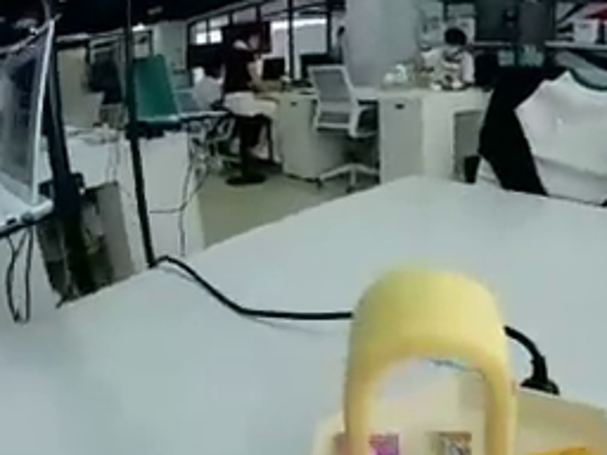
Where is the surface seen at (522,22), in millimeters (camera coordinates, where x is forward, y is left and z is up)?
(3330, -1590, 1617)

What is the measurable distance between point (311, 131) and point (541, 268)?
363.7 cm

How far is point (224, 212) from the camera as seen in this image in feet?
12.044

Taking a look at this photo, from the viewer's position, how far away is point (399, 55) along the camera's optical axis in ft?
18.018

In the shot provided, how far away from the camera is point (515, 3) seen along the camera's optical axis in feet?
10.772

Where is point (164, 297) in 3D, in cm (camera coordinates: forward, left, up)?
(60.7, 17.7, -8.4)

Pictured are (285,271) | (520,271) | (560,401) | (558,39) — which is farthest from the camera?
(558,39)

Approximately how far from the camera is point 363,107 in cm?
369.1

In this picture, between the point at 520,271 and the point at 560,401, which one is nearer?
the point at 560,401

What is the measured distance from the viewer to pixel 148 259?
196.5cm

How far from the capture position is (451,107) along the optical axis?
3423mm

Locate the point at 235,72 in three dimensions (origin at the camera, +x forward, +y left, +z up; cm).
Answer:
(461.3, 69.4, 147.1)

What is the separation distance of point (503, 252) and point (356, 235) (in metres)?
0.223

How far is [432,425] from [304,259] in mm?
373

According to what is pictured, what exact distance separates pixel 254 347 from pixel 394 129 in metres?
3.080

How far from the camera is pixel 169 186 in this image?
6.629 feet

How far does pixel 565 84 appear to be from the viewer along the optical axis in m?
0.916

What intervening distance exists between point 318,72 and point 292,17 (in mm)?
2268

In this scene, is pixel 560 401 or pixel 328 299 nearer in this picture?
pixel 560 401

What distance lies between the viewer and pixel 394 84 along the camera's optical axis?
3.881 m

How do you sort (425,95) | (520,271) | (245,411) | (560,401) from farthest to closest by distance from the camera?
(425,95) → (520,271) → (245,411) → (560,401)

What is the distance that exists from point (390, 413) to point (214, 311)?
283 millimetres

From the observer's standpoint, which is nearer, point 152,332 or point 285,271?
point 152,332
